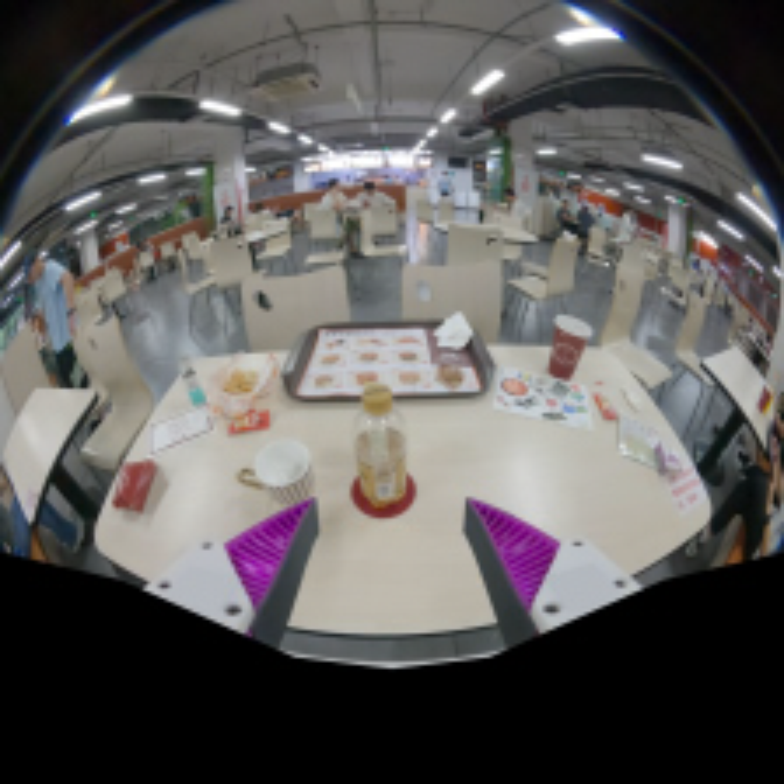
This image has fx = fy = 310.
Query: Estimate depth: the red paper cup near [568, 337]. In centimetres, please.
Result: Approximately 53.5 cm.
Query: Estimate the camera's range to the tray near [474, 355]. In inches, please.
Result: Close to 25.4 in.
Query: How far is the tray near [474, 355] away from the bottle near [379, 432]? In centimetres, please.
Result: Around 41.1 cm.
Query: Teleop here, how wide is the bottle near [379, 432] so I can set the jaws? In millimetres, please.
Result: Close to 50 mm.
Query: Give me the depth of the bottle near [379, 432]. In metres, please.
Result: Approximately 0.300 m.
